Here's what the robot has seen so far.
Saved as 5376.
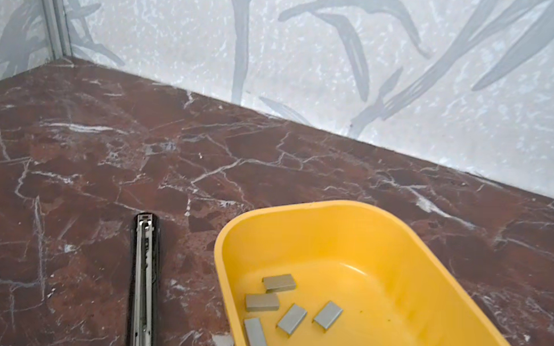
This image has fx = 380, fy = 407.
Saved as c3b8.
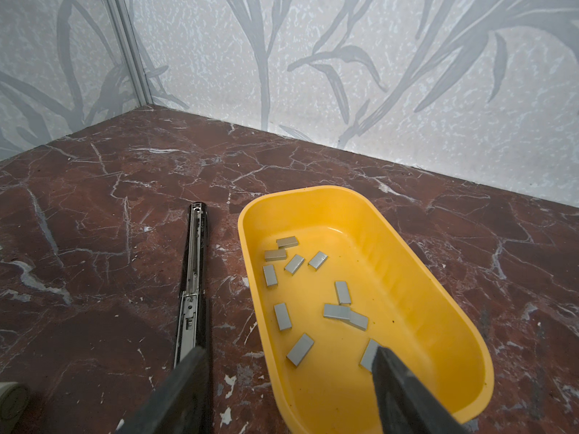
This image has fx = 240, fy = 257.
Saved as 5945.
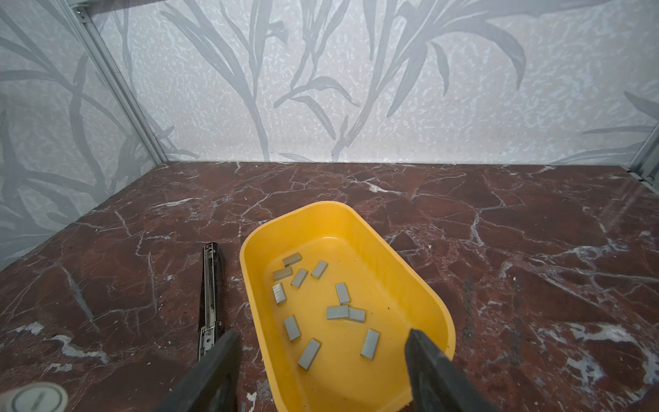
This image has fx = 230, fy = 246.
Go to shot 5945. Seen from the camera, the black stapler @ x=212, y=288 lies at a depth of 314 millimetres.
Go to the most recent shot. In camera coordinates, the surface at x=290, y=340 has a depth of 266 millimetres.
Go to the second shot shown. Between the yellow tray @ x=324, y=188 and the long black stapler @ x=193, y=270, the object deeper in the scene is the yellow tray.
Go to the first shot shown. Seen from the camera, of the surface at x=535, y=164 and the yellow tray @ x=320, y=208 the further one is the surface at x=535, y=164.
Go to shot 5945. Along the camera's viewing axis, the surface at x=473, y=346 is 244 millimetres out.
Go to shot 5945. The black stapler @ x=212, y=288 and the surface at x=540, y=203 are 531 millimetres apart.
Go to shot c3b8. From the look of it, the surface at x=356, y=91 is 513 millimetres from the camera.
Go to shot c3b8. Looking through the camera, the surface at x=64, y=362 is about 222 millimetres away.
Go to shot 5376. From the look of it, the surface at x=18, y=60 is 689 millimetres from the camera.
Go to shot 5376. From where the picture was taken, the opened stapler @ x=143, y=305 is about 276 millimetres away.
